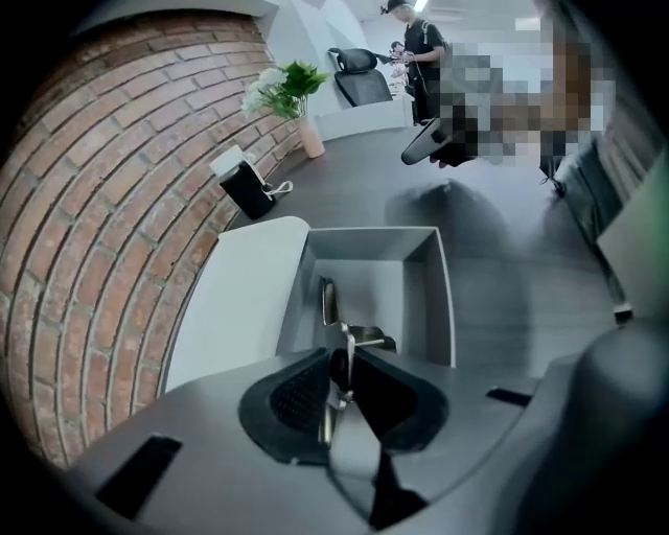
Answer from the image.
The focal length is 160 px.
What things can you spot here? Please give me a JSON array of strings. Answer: ["gripper", "grey box", "table", "brick wall", "vase", "white flowers", "green leaves", "small black and white object", "white cable", "office chair", "person in black clothes"]
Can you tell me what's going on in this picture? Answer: A gripper is poised at a grey box on a dark table beside a brick wall, with flowers in a vase and a person in black standing in the background.
Estimate depth: the open grey container at column 444, row 303. (Unit: mm) Answer: It's 102 millimeters away.
What's the camera's distance to point column 329, row 312? (Unit: mm) Answer: It's 166 millimeters away.
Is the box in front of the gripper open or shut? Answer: The box is open, so you can see inside it.
Can you tell how far point column 438, row 306 is from the camera? (Unit: mm) Answer: It's about 113 millimeters away.
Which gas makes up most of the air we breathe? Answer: Nitrogen
Not the pixel distance, the real one: how far is the open grey container at column 444, row 303 from point column 287, row 300? (Unit: mm) Answer: 122 millimeters
